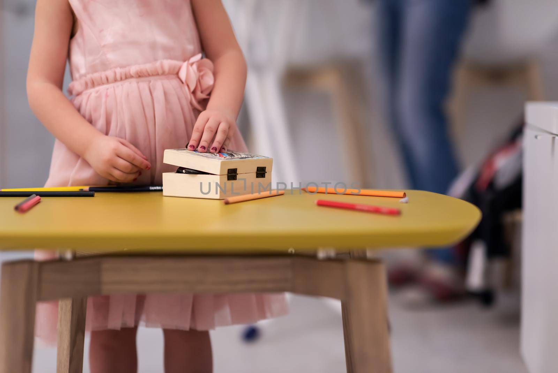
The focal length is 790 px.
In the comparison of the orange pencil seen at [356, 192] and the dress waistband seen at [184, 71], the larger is the dress waistband.
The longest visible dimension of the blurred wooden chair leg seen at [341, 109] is 0.46 m.
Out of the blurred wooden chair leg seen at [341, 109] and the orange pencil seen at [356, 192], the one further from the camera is the blurred wooden chair leg.
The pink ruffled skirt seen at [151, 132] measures 0.43 m across.
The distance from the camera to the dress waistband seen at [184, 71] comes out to 1.29 m.
